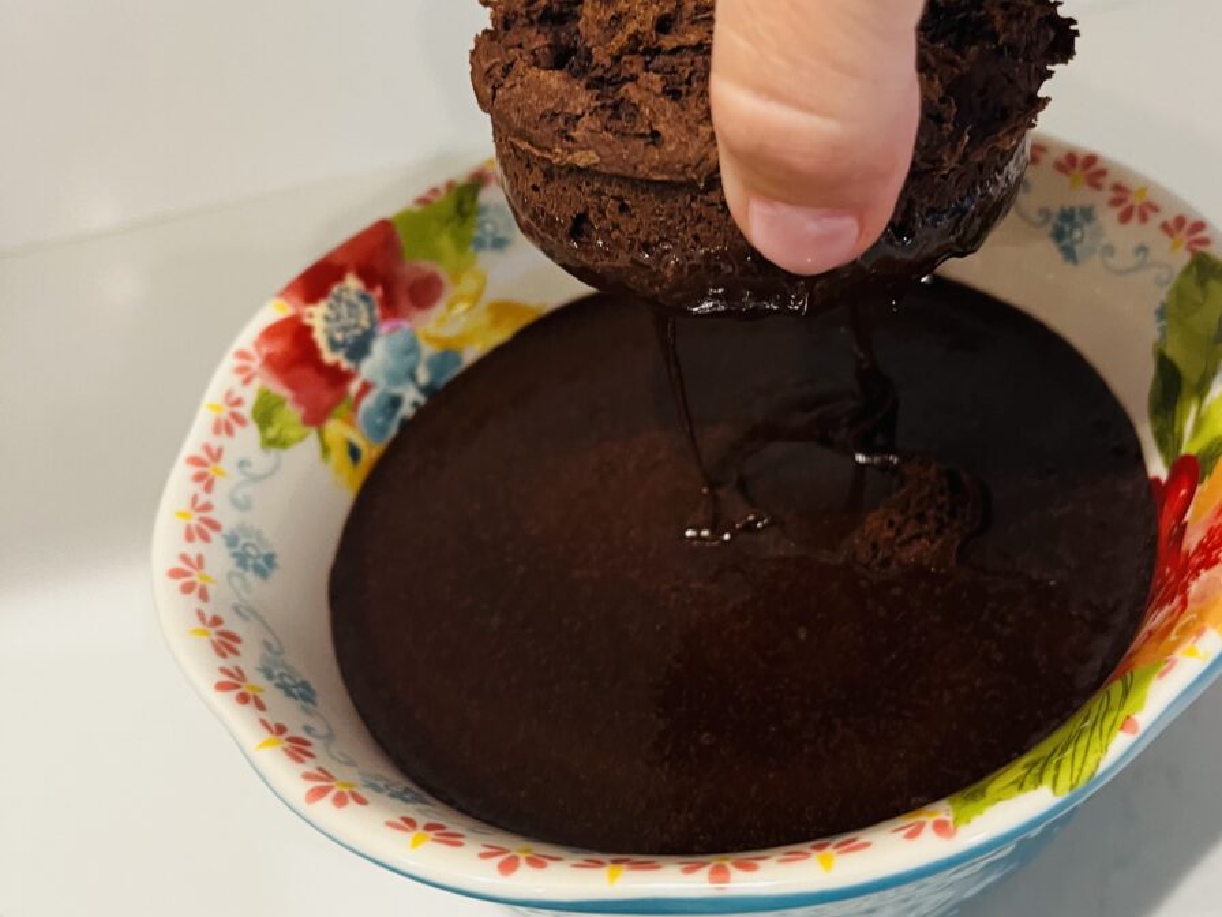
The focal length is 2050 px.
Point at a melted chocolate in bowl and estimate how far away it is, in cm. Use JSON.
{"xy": [760, 622], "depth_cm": 26.6}
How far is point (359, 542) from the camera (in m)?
0.292
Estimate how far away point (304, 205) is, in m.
0.389
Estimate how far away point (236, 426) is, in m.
0.287
